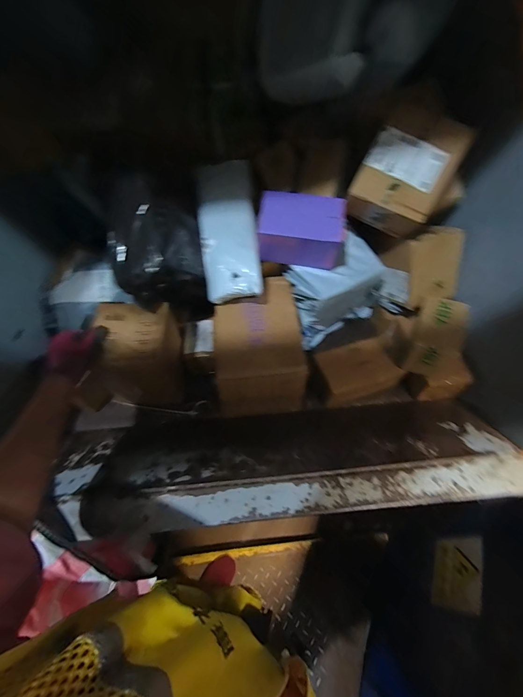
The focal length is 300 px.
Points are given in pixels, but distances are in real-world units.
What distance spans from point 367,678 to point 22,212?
1515mm

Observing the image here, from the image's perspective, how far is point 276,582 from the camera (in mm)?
1097

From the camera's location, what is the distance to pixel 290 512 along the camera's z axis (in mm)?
506

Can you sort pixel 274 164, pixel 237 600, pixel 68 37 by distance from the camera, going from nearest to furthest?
pixel 237 600 → pixel 274 164 → pixel 68 37

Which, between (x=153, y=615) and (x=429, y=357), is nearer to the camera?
(x=153, y=615)

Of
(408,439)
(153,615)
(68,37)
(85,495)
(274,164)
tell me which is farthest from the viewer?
(68,37)

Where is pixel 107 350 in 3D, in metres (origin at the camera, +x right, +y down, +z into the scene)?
(-0.289, 0.004, 0.555)

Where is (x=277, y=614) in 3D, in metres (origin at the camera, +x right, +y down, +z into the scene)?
(0.056, 0.946, 1.048)

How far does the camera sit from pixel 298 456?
0.573 m

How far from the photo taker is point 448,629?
63.2cm

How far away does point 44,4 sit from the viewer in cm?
73.7

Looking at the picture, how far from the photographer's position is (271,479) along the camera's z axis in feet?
1.754

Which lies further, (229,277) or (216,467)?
(229,277)

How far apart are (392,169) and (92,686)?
75.6 cm

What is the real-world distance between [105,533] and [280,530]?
848 millimetres

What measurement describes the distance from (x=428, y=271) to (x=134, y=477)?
0.745 meters

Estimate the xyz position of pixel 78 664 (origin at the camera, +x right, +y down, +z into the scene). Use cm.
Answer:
(-12.6, 21.8, 20.3)

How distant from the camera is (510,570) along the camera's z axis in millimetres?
550

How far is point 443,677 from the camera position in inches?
23.38

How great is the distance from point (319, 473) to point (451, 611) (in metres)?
0.475

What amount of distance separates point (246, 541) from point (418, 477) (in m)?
0.881

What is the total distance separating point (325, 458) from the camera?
0.560 metres

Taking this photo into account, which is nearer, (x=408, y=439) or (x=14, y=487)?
(x=14, y=487)
